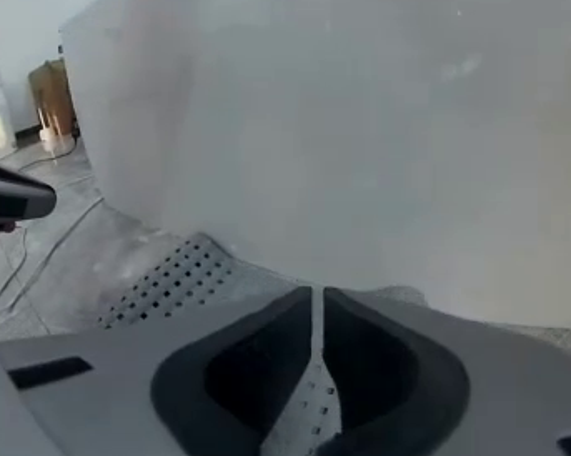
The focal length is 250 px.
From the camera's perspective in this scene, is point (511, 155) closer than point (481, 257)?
Yes

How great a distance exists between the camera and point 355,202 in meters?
0.35

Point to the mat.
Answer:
(167, 275)

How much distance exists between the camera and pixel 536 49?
0.15m

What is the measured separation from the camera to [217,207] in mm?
494

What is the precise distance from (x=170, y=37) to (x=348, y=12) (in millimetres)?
333

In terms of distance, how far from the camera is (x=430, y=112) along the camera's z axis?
245 mm

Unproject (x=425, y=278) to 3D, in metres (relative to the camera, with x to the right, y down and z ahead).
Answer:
(0.212, 0.087, 0.360)

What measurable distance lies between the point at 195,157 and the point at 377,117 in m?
0.34

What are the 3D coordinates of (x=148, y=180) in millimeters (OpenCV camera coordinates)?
(-332, -102, 576)

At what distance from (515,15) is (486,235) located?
0.28m

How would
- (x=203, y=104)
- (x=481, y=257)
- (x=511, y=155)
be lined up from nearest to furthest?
1. (x=511, y=155)
2. (x=481, y=257)
3. (x=203, y=104)

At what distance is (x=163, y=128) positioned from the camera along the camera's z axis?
47.1 cm

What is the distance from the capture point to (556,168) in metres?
0.20

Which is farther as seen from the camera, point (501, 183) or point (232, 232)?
point (232, 232)

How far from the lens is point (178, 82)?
400mm

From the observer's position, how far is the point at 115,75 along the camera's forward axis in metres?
0.48

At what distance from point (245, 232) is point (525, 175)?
1.506 feet
